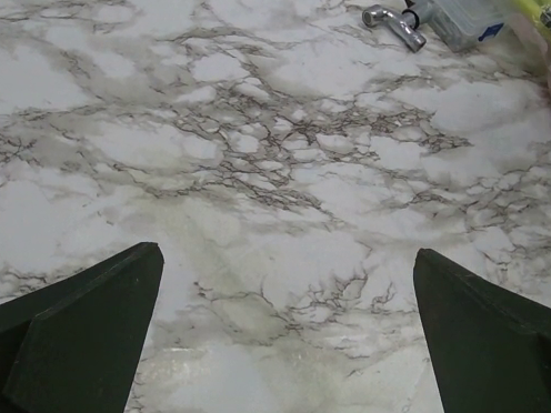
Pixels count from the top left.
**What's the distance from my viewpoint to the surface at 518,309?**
9 cm

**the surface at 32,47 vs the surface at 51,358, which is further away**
the surface at 32,47

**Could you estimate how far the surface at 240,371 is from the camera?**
33 cm

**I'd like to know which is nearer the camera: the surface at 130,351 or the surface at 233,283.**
the surface at 130,351

